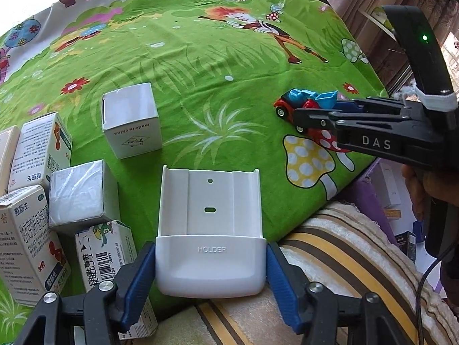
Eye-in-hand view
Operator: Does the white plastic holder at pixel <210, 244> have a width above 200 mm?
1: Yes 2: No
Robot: 2
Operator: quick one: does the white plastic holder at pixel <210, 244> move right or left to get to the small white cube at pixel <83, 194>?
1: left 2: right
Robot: 1
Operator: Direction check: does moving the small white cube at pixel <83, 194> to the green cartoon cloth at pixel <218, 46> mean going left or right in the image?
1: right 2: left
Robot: 1
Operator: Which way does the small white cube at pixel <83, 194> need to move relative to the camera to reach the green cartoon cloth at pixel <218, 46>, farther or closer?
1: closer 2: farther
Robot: 2
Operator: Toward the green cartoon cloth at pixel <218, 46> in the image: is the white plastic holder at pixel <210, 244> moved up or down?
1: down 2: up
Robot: 2
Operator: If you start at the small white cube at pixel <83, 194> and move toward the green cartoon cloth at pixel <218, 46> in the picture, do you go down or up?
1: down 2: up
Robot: 2
